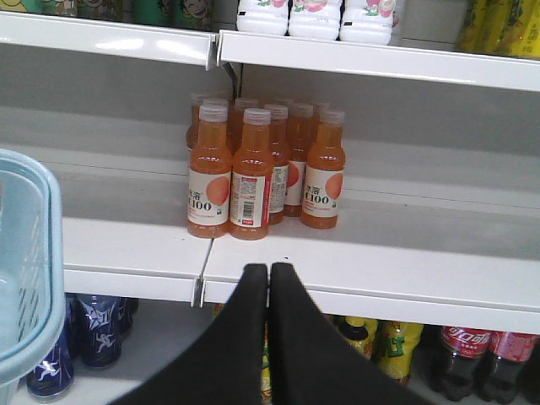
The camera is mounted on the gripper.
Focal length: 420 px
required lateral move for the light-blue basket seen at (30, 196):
left
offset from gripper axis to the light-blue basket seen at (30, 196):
16.6 cm to the left / 4.0 cm down
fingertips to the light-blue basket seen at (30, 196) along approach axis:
17.6 cm
